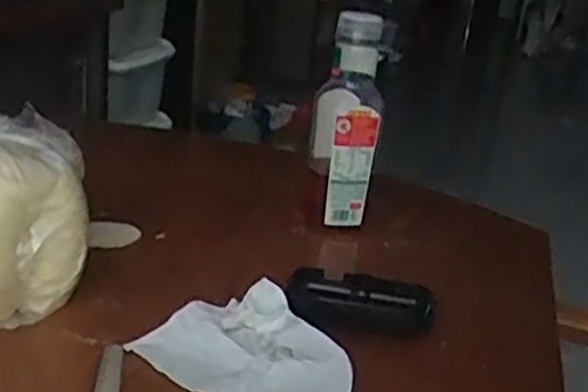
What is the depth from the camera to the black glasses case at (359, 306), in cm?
58.7
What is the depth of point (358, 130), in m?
0.69
